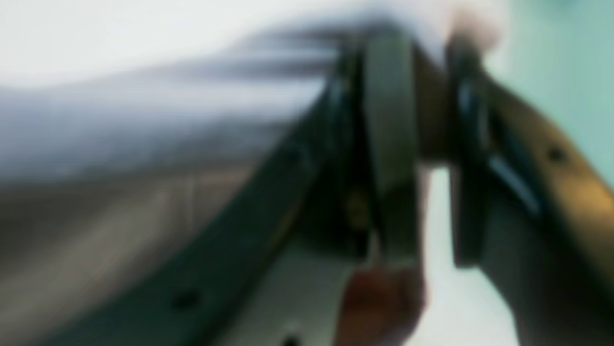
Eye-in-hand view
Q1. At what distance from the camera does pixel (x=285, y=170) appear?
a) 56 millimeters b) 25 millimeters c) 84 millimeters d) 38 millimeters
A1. c

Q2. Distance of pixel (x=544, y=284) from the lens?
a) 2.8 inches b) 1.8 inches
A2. a

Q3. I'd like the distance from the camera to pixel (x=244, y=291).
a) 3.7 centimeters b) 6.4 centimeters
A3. b

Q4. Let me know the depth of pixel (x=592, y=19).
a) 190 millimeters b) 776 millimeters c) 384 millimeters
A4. c

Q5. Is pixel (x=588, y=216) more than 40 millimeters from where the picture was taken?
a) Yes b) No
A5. a

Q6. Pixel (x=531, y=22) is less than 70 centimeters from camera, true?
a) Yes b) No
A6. a

